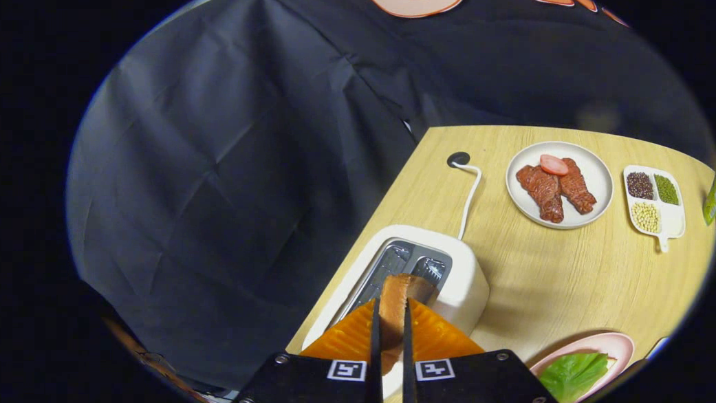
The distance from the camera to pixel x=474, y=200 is 38.1 cm.
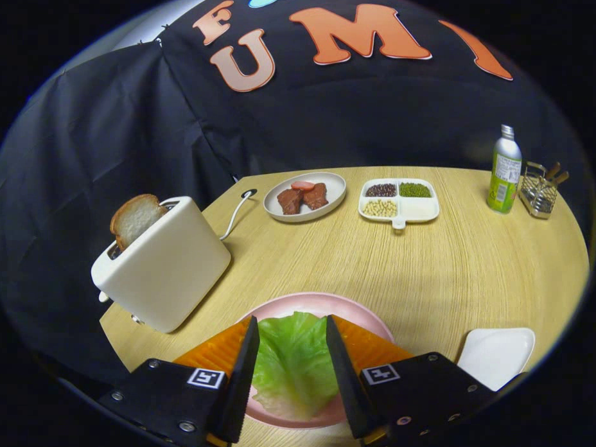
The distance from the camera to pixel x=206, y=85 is 70.4 cm.
